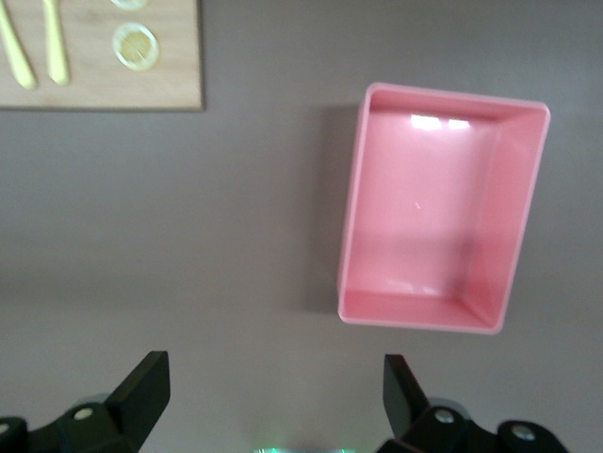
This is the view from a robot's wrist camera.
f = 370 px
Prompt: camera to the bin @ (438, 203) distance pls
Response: 58.5 cm

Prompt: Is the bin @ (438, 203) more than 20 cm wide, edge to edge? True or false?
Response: true

